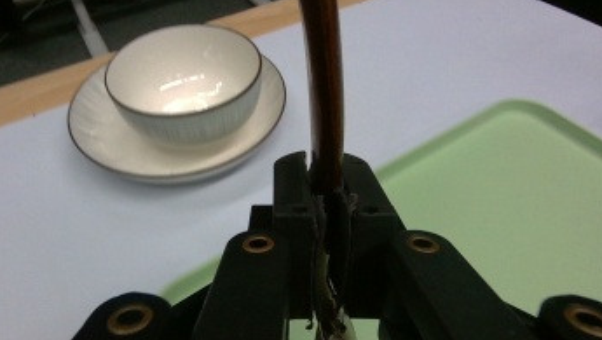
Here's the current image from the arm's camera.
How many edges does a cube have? A cube has twelve edges.
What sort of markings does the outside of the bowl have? It has fine vertical streaks running down its sides beneath a dark rim.
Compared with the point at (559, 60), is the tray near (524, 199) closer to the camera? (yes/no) Yes
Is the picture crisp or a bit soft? A bit soft and grainy
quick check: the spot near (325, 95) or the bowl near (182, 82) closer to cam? spot near (325, 95)
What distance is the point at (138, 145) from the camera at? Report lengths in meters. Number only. 0.307
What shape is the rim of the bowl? Round
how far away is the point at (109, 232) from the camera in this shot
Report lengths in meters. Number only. 0.266
